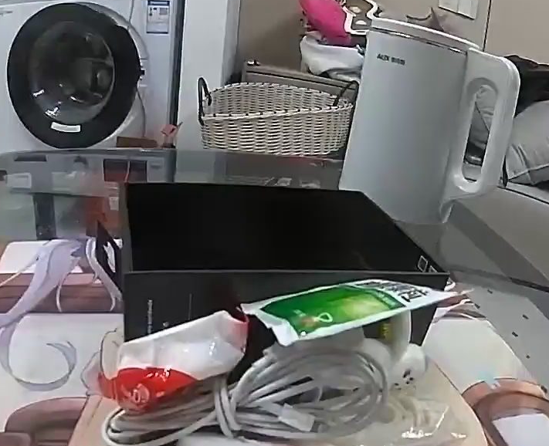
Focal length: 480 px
Depth of the surface at (70, 92) from the viewer?
A. 1.489 meters
B. 1.059 meters
A.
Say whether the surface at (243, 341) sits closer to the lens than the surface at (35, 375) does.
A. Yes
B. No
A.
Find the distance between the surface at (526, 187) and the surface at (35, 375).
A. 4.728 meters
B. 1.507 meters
C. 2.669 meters
D. 0.851 meters
B.
How much distance separates the camera from the surface at (526, 187)?
A. 0.669 meters
B. 1.378 meters
C. 2.837 meters
B.
From this vantage point, how far off is the surface at (415, 339)?
A. 0.271 meters
B. 0.571 meters
A.
I need the actual distance from the surface at (53, 305) to the surface at (70, 92), not the on-screen one.
A. 1.414 meters
B. 0.648 meters
A.
Give me the range from the camera to the surface at (53, 305).
A. 0.287 meters
B. 0.174 meters
A.
